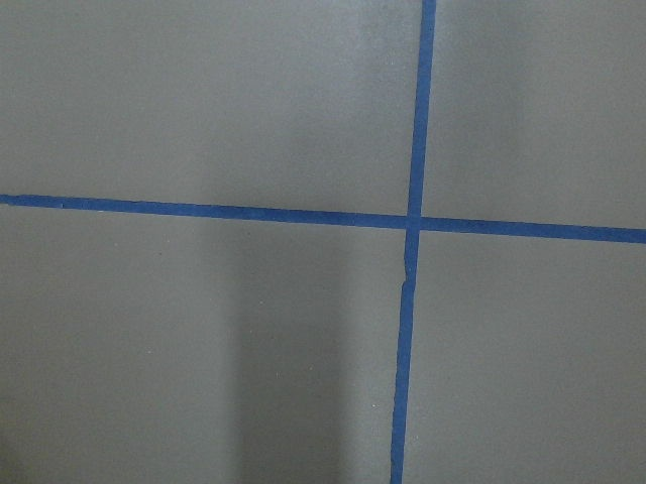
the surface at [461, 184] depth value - 345 millimetres
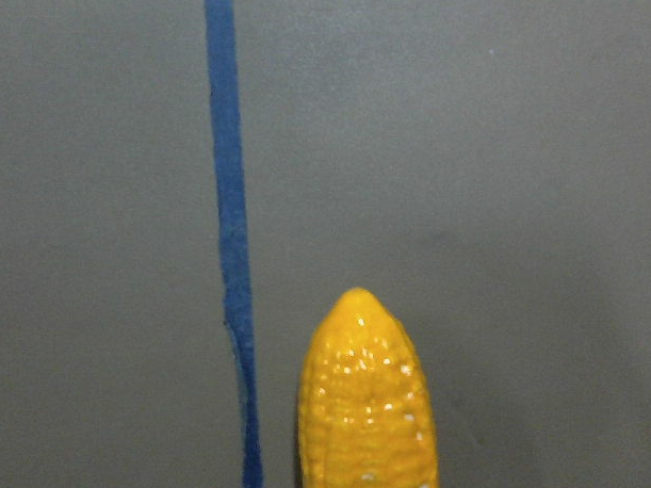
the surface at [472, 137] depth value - 176 millimetres
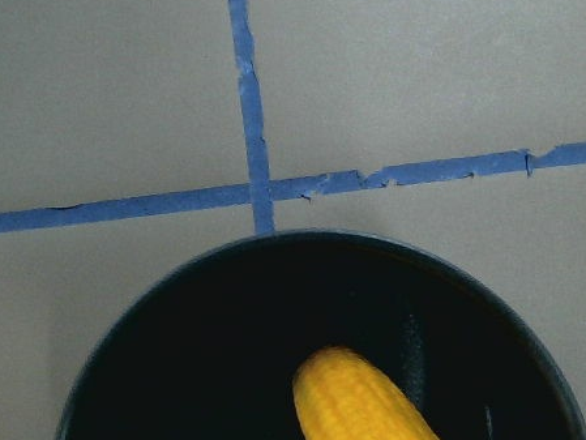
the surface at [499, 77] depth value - 290 millimetres
